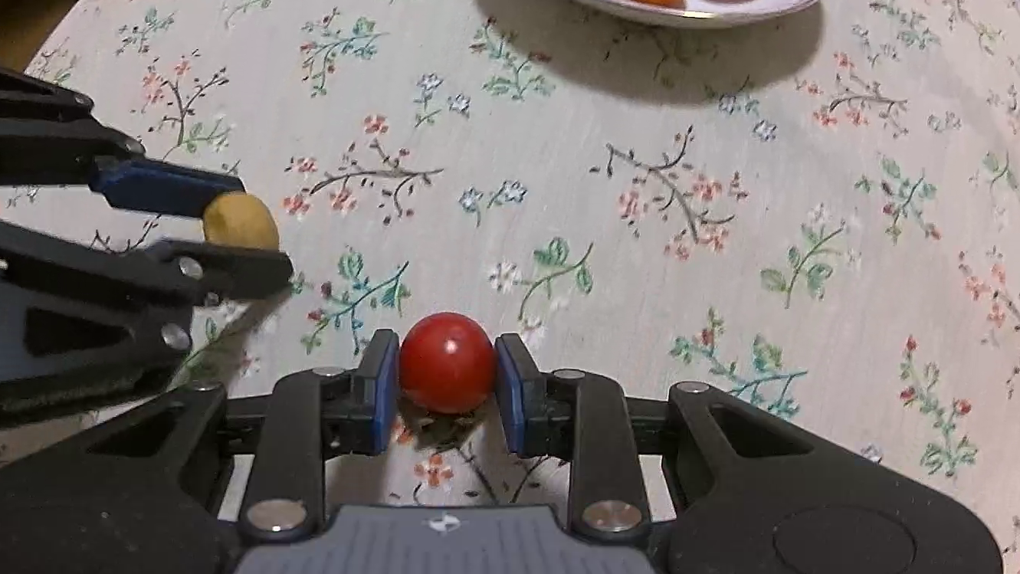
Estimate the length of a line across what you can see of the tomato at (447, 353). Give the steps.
Actual size ≈ 2.6 cm
Endpoints: (443, 415), (451, 312)
Size in pixels = sqrt((451 - 443)^2 + (415 - 312)^2) = 103 px
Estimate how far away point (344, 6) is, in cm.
26.2
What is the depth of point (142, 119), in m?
0.24
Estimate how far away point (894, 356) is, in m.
0.14
